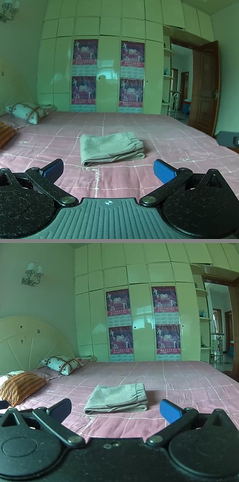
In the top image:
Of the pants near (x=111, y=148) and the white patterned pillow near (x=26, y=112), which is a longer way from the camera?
white patterned pillow
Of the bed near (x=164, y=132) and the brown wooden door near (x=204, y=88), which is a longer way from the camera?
brown wooden door
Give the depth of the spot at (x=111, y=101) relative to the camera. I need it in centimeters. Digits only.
216.1
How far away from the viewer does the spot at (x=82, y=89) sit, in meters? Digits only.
2.044
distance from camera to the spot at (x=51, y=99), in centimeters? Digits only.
199.7
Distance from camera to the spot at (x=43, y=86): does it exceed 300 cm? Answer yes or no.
no
